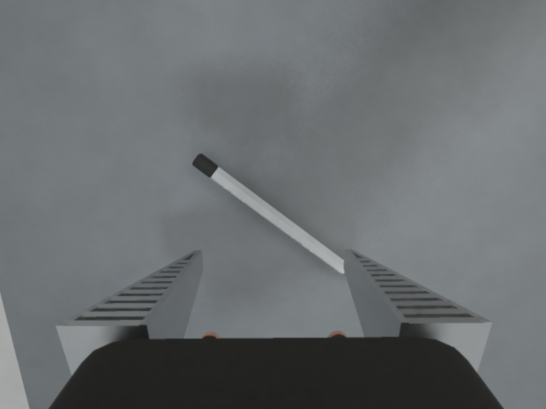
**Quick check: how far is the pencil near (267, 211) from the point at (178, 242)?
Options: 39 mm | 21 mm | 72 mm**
72 mm

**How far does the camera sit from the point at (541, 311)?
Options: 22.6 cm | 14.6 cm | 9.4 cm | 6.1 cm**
22.6 cm

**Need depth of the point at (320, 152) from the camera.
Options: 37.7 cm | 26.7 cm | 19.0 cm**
19.0 cm

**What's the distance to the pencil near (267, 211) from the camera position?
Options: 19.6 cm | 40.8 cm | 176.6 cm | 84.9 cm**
19.6 cm

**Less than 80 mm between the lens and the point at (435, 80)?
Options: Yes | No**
No

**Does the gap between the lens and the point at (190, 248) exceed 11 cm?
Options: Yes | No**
Yes

